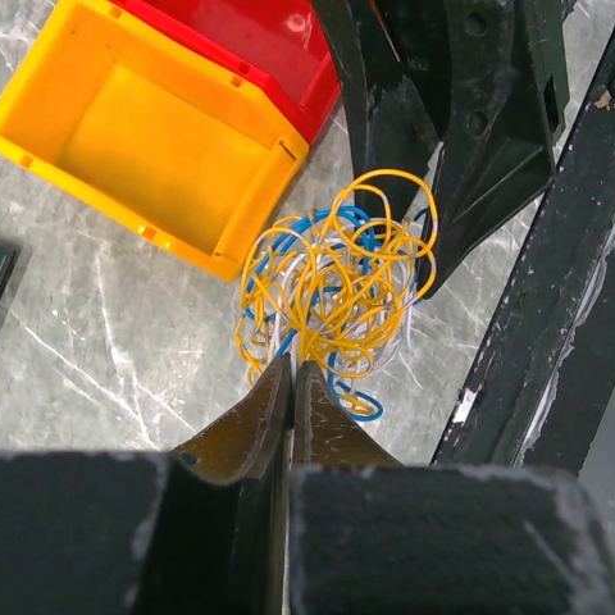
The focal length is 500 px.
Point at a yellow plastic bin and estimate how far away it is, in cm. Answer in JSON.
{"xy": [139, 127], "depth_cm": 39.3}
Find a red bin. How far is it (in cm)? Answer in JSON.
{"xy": [270, 41], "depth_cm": 40.1}
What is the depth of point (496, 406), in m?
0.414
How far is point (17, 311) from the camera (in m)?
0.385
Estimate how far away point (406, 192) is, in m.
0.236
